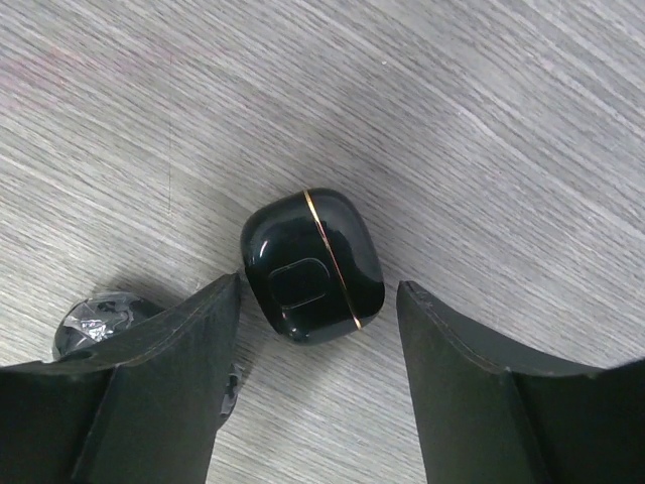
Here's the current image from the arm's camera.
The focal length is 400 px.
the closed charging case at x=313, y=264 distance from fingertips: 0.9in
